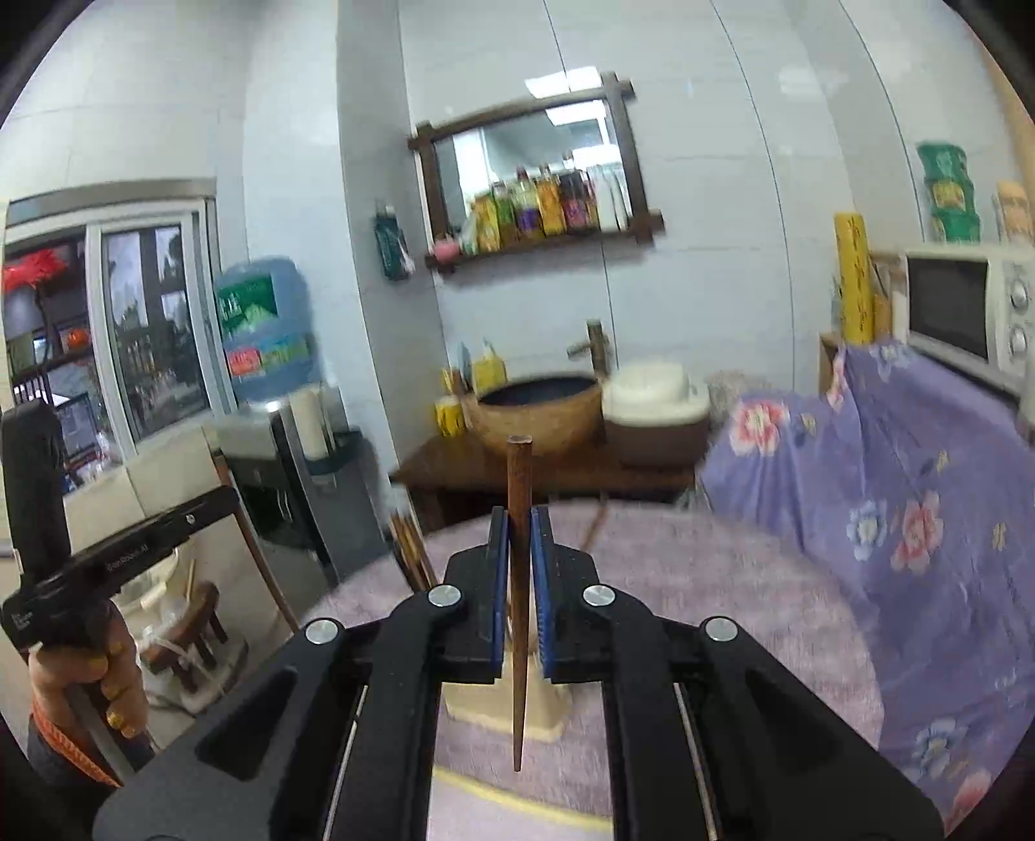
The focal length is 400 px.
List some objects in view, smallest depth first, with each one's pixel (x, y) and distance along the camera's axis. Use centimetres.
- blue water jug: [264, 312]; 87.4 cm
- brown wash basin: [559, 413]; 91.4 cm
- wood framed mirror: [530, 173]; 108.5 cm
- yellow cylindrical container: [449, 410]; 127.8 cm
- yellow soap bottle: [488, 372]; 130.8 cm

